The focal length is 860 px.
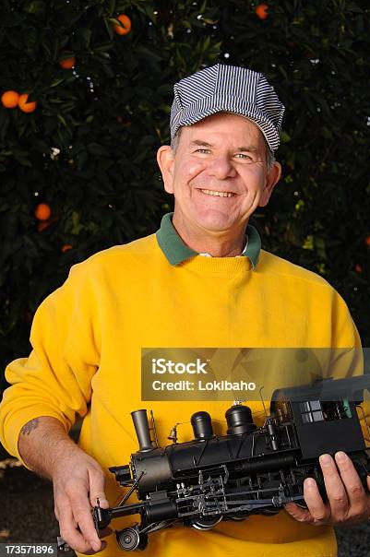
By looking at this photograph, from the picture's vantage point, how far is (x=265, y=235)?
3.75m

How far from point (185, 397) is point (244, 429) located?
20 centimetres

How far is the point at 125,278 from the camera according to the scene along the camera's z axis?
1.96 meters

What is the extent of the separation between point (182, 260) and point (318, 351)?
381mm

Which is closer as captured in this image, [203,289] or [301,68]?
[203,289]

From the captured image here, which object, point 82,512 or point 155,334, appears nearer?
point 82,512

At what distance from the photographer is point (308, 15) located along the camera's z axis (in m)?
3.60

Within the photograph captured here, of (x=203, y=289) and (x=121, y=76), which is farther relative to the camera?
(x=121, y=76)

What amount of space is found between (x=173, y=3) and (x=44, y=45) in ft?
2.13

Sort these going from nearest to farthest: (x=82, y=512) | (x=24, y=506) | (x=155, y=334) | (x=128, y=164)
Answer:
(x=82, y=512) < (x=155, y=334) < (x=128, y=164) < (x=24, y=506)

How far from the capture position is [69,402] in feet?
6.44

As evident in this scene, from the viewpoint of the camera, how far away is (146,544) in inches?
66.5

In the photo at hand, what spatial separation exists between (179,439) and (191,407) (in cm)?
7

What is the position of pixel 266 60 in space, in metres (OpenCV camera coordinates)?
(0.33, -0.88, 3.49)

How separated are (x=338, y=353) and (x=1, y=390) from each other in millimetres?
1690

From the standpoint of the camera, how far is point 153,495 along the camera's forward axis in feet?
5.29

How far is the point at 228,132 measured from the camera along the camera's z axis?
6.49 feet

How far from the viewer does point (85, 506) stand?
159 cm

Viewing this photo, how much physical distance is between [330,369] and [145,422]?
0.53m

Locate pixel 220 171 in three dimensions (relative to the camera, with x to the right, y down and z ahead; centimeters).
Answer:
(8, -24, 195)

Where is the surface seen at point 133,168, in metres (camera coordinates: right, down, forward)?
(-0.20, -0.43, 3.34)

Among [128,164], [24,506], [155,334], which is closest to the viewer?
[155,334]

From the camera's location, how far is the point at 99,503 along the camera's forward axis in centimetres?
159
